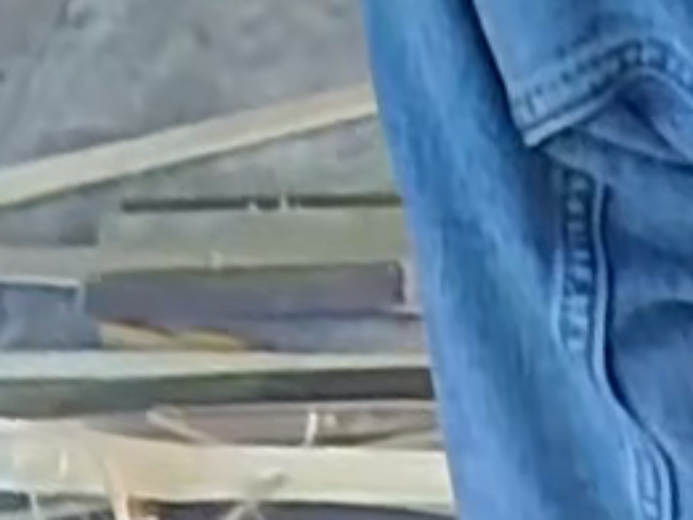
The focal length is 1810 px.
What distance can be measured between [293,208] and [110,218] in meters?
0.104

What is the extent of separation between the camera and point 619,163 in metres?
0.404

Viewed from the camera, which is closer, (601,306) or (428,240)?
(601,306)

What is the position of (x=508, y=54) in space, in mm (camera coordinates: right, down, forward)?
(36, -45, 395)

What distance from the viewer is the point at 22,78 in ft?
3.723

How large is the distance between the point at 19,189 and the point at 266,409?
250 mm

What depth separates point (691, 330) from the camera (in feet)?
1.401

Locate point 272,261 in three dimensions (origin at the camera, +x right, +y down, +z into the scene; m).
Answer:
(-0.038, 0.000, 0.949)

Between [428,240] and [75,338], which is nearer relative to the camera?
[428,240]

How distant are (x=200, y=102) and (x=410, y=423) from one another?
1.012 ft

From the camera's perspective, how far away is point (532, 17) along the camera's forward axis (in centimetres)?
38.7

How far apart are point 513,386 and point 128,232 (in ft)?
1.746

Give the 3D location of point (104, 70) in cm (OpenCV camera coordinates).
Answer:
(-14.7, -11.6, 111.1)

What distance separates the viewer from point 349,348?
894mm

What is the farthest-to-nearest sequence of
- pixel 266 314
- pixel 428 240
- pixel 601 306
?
pixel 266 314 > pixel 428 240 > pixel 601 306

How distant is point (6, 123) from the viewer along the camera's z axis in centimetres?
108.7

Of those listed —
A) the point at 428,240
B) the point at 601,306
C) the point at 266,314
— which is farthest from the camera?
the point at 266,314

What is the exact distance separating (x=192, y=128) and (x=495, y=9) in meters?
0.670

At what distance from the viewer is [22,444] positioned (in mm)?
837

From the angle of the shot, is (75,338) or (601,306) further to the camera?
(75,338)

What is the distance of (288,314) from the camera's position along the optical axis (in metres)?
0.919

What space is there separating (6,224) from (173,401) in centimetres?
19.4

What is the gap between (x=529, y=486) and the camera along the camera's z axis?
48.6cm
